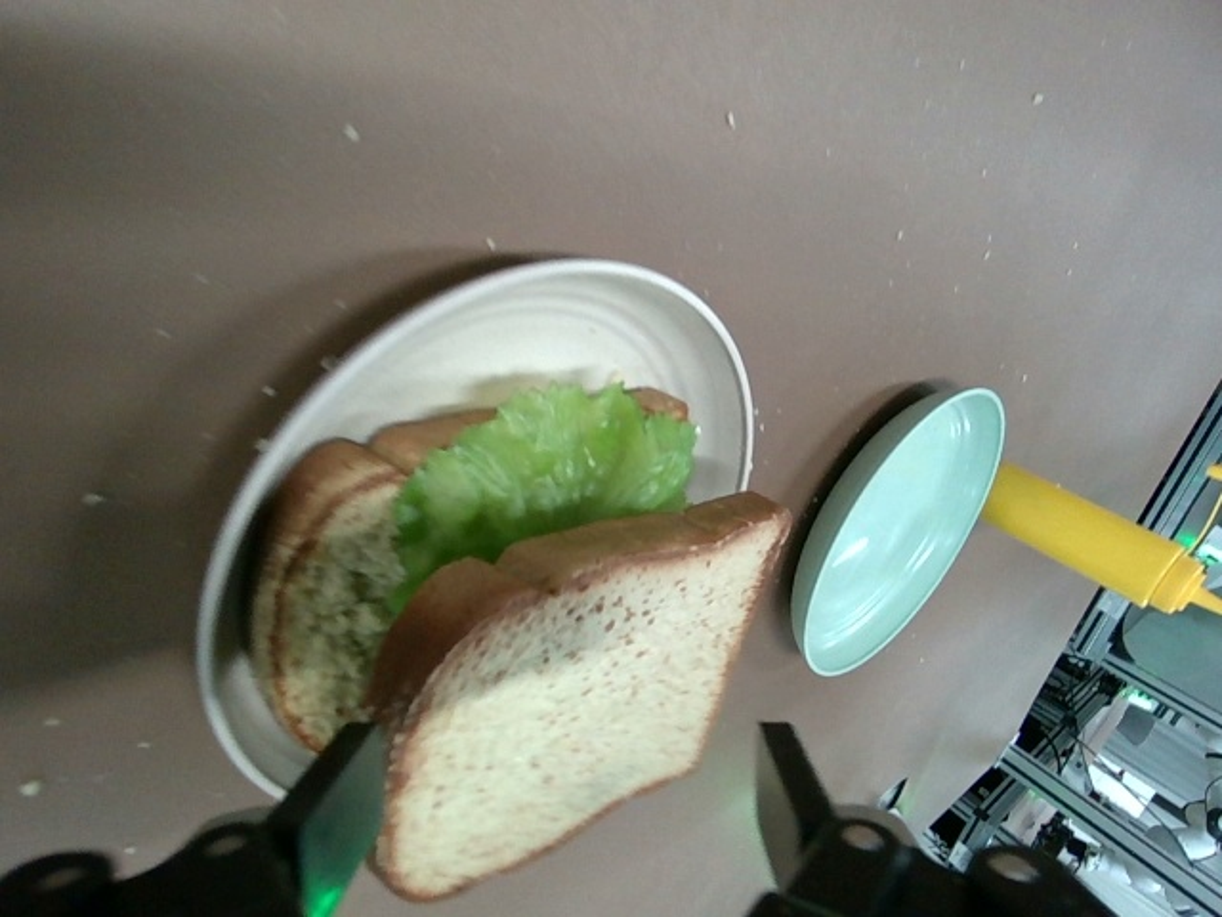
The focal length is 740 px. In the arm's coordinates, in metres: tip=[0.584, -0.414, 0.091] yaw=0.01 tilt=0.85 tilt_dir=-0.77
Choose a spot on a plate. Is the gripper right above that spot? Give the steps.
Plate: pixel (898, 516)
Where the gripper would land: (513, 681)
Gap right in the image ≈ 0.318 m
Gap up in the image ≈ -0.169 m (as if seen from straight overhead; perspective puts the point's pixel above the landing spot)
Image right, in the arm's axes = (cos(yaw), sin(yaw)) = (cos(0.01), sin(0.01)) = (1.000, 0.010)
Image up, in the arm's axes = (-sin(yaw), cos(yaw)) = (-0.010, 1.000)
Move = gap right · image right + gap up · image up = 0.318 · (1.000, 0.010) + (-0.169) · (-0.010, 1.000) = (0.320, -0.166) m
Target = tip + move = (0.584, -0.414) + (0.320, -0.166) = (0.904, -0.580) m
Length of the move = √(0.320² + (-0.166)²) = 0.360 m
Lined up (within 0.02 m)? 0.360 ≥ 0.02, so no
